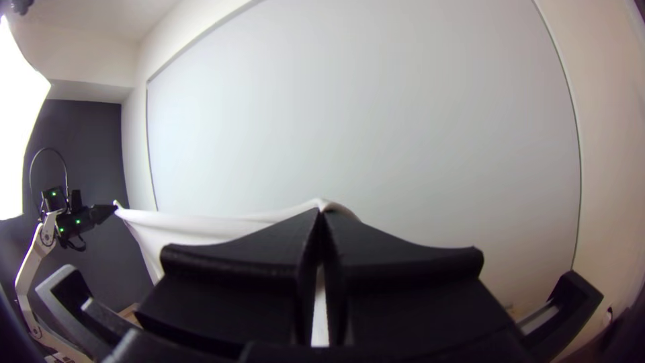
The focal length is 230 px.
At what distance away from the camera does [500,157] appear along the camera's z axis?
18.64 inches

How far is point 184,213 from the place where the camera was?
889 mm

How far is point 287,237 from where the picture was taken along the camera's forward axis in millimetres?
63

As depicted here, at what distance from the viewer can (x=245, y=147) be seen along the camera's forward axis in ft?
2.419

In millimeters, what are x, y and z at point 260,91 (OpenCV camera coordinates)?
(-196, -201, 707)

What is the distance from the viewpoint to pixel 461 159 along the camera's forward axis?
0.514m

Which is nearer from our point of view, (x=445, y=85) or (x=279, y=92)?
(x=445, y=85)

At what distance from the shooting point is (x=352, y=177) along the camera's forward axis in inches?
24.37

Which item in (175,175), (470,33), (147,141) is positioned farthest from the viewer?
(147,141)

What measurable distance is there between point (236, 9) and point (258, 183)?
66.2 cm

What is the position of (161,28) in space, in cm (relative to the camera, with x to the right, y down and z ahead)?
(-92.4, -72.3, 95.0)

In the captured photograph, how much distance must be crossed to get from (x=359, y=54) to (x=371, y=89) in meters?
0.104

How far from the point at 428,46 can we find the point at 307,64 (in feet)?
1.151

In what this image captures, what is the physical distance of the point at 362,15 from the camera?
1.888ft

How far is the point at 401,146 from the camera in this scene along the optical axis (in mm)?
568

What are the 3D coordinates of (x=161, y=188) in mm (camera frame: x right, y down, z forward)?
(-809, 178, 959)

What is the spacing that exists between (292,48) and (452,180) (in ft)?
1.960

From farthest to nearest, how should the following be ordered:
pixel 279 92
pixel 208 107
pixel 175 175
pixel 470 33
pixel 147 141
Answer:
pixel 147 141
pixel 175 175
pixel 208 107
pixel 279 92
pixel 470 33

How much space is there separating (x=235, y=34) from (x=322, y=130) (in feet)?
1.670

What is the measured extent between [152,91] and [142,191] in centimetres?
58.7

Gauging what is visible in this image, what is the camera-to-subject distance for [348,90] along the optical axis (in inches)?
23.89

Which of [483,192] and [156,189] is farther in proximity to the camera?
[156,189]
